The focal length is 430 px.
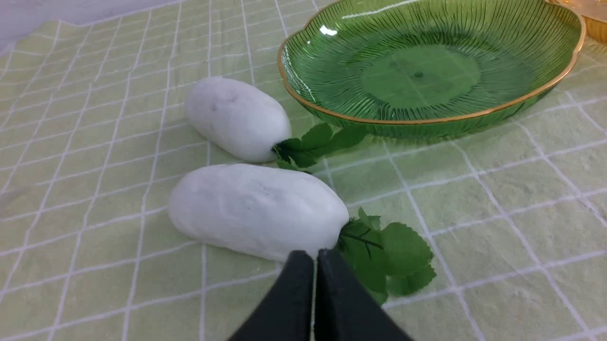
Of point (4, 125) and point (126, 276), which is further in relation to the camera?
point (4, 125)

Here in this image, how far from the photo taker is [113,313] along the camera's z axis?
0.264m

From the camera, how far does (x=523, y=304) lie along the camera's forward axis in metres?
0.220

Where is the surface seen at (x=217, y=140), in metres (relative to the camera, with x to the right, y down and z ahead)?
(-0.071, -0.028, 0.344)

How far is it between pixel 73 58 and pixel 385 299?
552 millimetres

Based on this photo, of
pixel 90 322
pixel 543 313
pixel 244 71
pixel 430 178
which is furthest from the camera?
pixel 244 71

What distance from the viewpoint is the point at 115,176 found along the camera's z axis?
1.209 ft

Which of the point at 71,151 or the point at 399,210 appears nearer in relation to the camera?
the point at 399,210

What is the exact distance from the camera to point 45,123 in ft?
1.529

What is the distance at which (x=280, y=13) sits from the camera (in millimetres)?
560

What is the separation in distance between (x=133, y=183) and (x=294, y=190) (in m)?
0.178

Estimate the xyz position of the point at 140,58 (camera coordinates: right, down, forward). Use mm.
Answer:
(-209, -150, 544)

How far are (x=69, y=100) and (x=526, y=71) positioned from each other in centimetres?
47.4

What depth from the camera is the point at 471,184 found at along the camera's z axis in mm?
285

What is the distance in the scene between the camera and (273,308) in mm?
84

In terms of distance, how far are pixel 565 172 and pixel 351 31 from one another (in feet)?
0.826

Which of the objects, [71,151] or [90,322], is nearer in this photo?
[90,322]

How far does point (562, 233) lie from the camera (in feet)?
0.805

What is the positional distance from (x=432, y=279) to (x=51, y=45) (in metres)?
0.648

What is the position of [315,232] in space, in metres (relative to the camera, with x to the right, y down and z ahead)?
(0.005, 0.031, 0.235)

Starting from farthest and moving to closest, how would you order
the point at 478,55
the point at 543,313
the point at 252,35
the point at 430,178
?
1. the point at 252,35
2. the point at 478,55
3. the point at 430,178
4. the point at 543,313

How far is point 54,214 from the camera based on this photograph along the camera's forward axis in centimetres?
34.6
